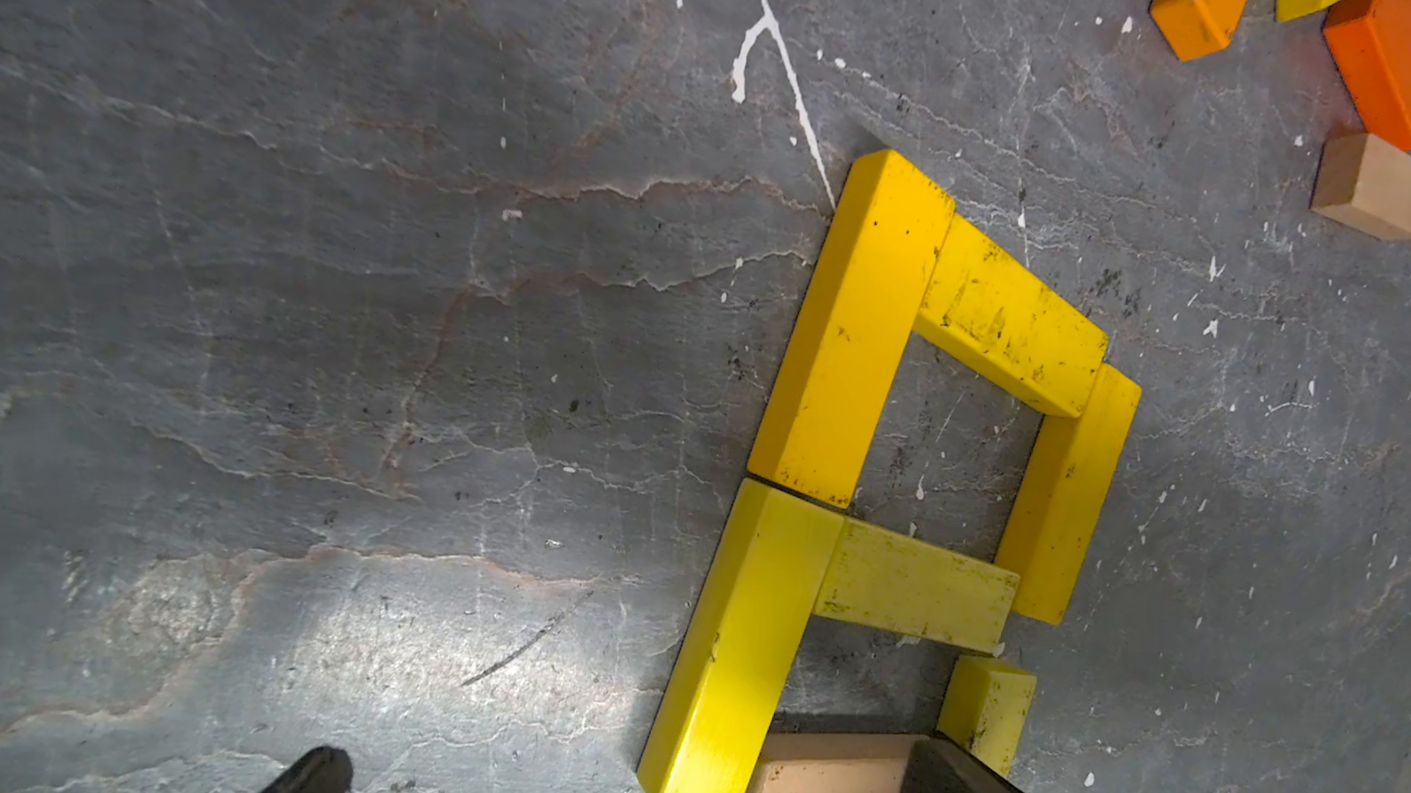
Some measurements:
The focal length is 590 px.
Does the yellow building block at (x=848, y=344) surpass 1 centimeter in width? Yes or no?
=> yes
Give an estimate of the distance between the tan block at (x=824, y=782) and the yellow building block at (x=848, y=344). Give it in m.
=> 0.130 meters
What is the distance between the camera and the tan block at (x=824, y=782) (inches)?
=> 7.5 inches
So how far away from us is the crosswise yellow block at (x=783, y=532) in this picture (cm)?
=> 16.7 centimeters
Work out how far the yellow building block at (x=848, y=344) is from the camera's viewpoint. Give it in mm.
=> 164 millimeters
